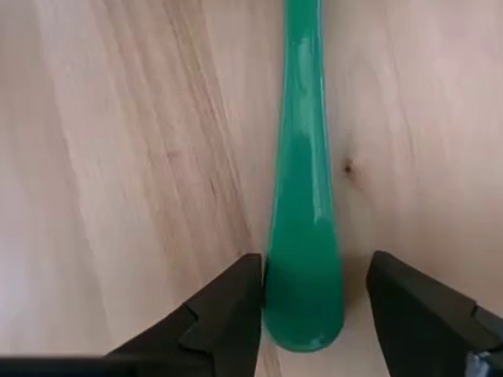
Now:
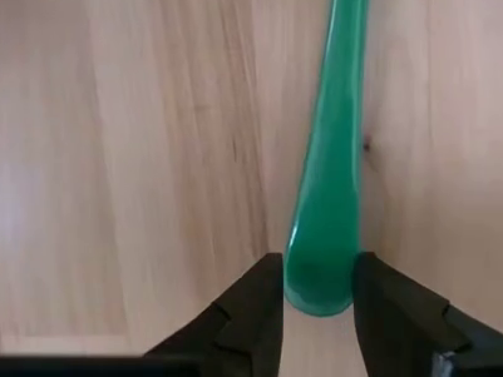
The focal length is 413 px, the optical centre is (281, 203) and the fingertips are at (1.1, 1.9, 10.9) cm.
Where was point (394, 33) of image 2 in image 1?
[356, 57]
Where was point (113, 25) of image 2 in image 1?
[77, 85]
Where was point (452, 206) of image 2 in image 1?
[445, 218]
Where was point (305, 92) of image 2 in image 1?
[274, 127]
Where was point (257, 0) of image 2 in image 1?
[216, 43]
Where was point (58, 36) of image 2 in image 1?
[23, 102]
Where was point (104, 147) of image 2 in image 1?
[81, 206]
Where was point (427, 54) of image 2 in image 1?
[393, 70]
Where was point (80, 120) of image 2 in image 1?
[54, 183]
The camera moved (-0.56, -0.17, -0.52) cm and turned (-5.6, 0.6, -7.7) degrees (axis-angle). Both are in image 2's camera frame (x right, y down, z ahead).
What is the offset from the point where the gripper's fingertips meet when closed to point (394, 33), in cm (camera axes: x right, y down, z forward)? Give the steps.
Same point in image 1: (356, 57)
Lens distortion: small
With the camera's turn undone = (356, 57) rotated by (5.6, -0.6, 7.7) degrees = (377, 22)
Parallax in x = 377 - 394 = -17 px
Pixels from centre = 377 - 281 = 96 px
Depth = (focal length * move right - pixels from centre * move ahead) / parallax = (413 * (-0.56) - 96 * (-0.52)) / (-17) = (-231.28 - (-49.92)) / (-17) = -181.36 / (-17) = 10.7 cm
Right of the camera = (x - centre x) * depth / focal length = (394 - 281) * 10.7 / 413 = 2.9 cm
Down from the camera = (y - centre y) * depth / focal length = (33 - 203) * 10.7 / 413 = -4.4 cm
From the fingertips = (right, down, depth) - fingertips = (2.9, -4.4, 10.7) - (1.1, 1.9, 10.9) = (1.8, -6.3, -0.2) cm
Between the fingers? no
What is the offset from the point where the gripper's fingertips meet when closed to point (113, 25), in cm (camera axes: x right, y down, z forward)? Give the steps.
Same point in image 1: (77, 85)
Lens distortion: small
With the camera's turn undone = (77, 85) rotated by (5.6, -0.6, 7.7) degrees = (85, 11)
Parallax in x = 85 - 113 = -28 px
Pixels from centre = 85 - 281 = -196 px
Depth = (focal length * move right - pixels from centre * move ahead) / parallax = (413 * (-0.56) - (-196) * (-0.52)) / (-28) = (-231.28 - 101.92) / (-28) = -333.2 / (-28) = 11.9 cm
Right of the camera = (x - centre x) * depth / focal length = (113 - 281) * 11.9 / 413 = -4.8 cm
Down from the camera = (y - centre y) * depth / focal length = (25 - 203) * 11.9 / 413 = -5.1 cm
From the fingertips = (right, down, depth) - fingertips = (-4.8, -5.1, 11.9) - (1.1, 1.9, 10.9) = (-5.9, -7.0, 1.0) cm
Between the fingers? no
